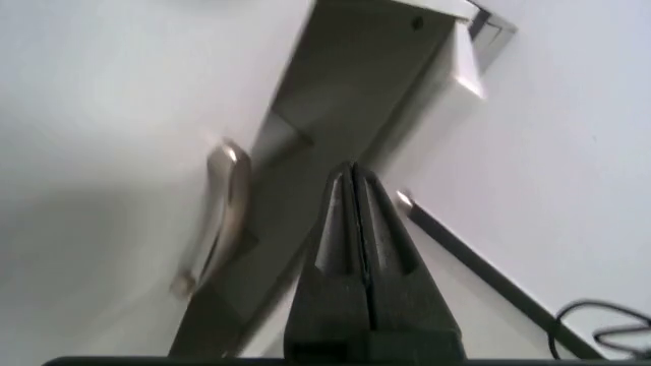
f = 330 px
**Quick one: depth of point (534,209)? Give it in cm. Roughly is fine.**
97cm

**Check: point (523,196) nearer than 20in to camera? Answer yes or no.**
No

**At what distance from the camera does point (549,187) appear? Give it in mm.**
931mm

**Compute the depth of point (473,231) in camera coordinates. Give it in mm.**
1001mm

